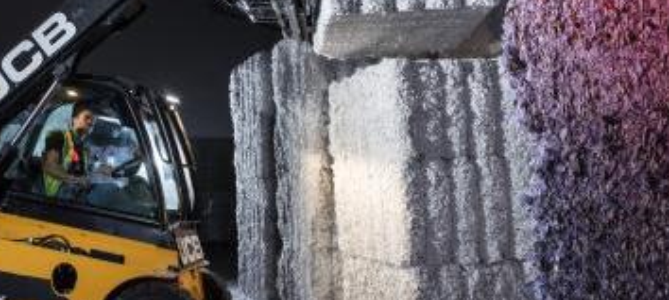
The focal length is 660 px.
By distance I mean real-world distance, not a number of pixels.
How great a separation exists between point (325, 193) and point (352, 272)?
98 cm

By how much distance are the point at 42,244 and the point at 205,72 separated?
9.73m

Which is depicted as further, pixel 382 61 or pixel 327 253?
pixel 327 253

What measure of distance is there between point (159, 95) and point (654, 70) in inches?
152

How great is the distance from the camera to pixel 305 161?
582cm

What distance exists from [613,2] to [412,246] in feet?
9.42

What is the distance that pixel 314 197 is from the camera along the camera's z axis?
572cm

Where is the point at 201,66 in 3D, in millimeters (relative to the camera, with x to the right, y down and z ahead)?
(-2811, -1738, 13419)

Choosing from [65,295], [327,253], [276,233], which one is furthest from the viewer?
[276,233]

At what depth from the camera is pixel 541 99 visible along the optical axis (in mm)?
1579

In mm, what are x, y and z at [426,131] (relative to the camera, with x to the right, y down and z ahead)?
(560, -121, 4227)

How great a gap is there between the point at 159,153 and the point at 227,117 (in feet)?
30.2

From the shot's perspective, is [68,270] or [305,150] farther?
[305,150]

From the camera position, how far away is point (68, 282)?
401 centimetres

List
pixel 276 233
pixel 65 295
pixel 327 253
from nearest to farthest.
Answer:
pixel 65 295
pixel 327 253
pixel 276 233

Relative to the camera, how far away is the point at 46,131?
4.89 m

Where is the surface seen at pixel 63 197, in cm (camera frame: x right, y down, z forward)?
(-184, 32, 425)

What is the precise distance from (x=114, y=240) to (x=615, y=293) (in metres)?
3.37

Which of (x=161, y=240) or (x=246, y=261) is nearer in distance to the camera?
(x=161, y=240)

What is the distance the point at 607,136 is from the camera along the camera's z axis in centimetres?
141

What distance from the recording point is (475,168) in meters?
4.32

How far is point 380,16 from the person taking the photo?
3.48m

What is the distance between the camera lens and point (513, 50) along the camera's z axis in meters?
1.68
